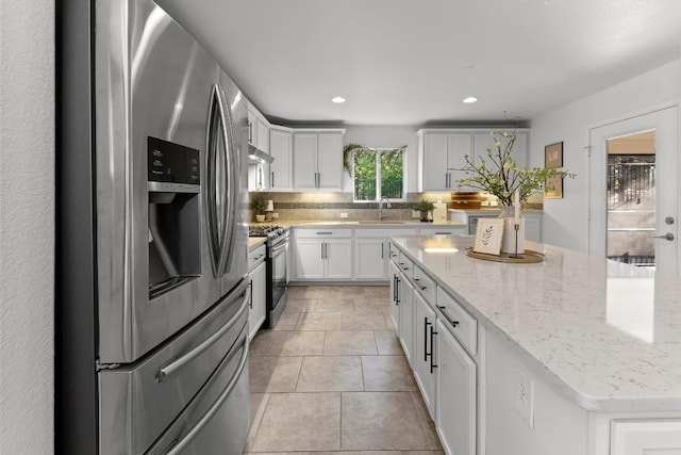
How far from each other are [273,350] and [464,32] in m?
2.90

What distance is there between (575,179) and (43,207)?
17.4 ft

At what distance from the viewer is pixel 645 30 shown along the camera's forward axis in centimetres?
278

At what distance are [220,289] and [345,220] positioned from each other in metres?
4.73

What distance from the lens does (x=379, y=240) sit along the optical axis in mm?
5438

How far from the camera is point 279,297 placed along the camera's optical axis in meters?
4.04

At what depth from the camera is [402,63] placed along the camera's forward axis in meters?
3.39

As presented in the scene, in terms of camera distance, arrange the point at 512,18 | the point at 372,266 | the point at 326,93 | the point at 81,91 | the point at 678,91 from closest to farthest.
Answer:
the point at 81,91, the point at 512,18, the point at 678,91, the point at 326,93, the point at 372,266

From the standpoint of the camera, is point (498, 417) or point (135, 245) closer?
point (135, 245)

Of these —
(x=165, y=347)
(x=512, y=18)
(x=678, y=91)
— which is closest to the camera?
(x=165, y=347)

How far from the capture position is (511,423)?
1012 mm

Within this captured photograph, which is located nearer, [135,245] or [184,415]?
[135,245]

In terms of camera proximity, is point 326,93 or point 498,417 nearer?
point 498,417

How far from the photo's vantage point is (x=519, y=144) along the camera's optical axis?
19.0 ft

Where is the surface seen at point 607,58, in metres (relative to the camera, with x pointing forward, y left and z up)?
(3.28, -2.33, 1.48)

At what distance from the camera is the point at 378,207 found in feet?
20.1

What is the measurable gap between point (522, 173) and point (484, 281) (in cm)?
82

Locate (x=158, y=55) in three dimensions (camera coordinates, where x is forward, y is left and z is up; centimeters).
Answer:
(100, 49, 46)

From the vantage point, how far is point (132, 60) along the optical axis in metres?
0.91

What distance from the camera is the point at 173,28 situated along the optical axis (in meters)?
1.07

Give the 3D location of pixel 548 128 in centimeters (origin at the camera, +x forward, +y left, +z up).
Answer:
(525, -292, 139)

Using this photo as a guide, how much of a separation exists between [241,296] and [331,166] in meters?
4.23

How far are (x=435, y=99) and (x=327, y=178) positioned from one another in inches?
77.4
